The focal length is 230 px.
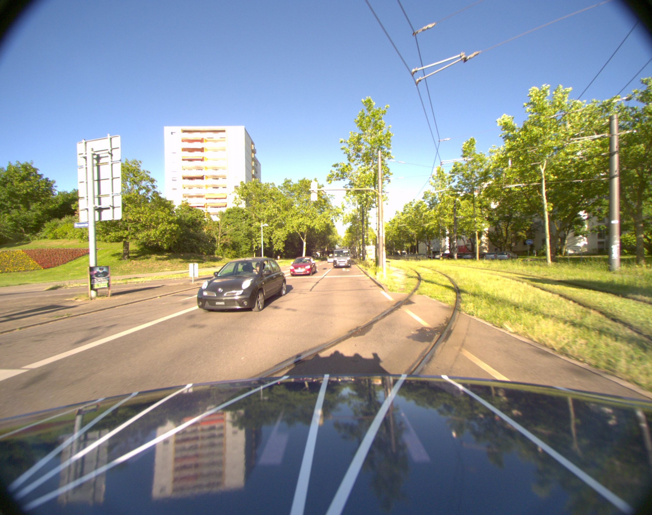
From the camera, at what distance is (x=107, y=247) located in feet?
93.5

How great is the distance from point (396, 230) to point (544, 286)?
64408 mm

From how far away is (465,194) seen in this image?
1087 inches

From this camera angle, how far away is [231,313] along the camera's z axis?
18.9ft

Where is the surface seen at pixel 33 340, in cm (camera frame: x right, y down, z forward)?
(-648, 177, 505)

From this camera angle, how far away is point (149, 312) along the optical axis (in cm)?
725

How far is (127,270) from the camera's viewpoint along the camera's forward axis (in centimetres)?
2413

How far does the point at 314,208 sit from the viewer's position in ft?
160

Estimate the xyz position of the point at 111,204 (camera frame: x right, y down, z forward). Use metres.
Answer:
(-8.35, -2.16, 8.87)

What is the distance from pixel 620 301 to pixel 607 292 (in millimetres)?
2003

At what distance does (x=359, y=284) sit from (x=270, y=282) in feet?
17.5

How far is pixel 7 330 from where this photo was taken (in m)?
5.67

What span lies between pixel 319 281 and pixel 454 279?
7433 millimetres

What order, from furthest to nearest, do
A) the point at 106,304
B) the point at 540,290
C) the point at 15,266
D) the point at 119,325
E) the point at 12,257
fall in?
the point at 12,257
the point at 15,266
the point at 106,304
the point at 540,290
the point at 119,325

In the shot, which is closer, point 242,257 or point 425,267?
point 425,267

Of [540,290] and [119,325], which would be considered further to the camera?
[540,290]

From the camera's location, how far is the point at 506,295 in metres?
7.09

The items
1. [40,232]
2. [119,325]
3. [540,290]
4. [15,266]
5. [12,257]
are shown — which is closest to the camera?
[119,325]

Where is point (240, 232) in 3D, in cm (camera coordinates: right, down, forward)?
(-1695, -535, 4485)

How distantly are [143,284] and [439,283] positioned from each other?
1855cm

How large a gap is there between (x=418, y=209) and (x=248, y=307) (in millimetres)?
47232

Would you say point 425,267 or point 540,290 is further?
point 425,267

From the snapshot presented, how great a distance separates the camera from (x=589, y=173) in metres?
23.5
